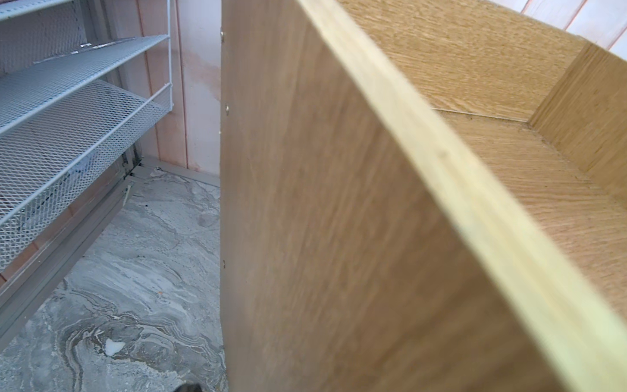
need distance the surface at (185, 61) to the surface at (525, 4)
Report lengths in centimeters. About 48.8 centimeters, straight-line.
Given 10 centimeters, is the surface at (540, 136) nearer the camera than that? no
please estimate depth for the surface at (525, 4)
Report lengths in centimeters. 37.7 centimeters.
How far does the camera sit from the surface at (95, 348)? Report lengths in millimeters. Around 355 millimeters.
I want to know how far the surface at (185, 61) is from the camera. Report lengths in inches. Roughly 19.5 inches.
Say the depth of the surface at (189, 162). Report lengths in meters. The depth is 0.612 meters.
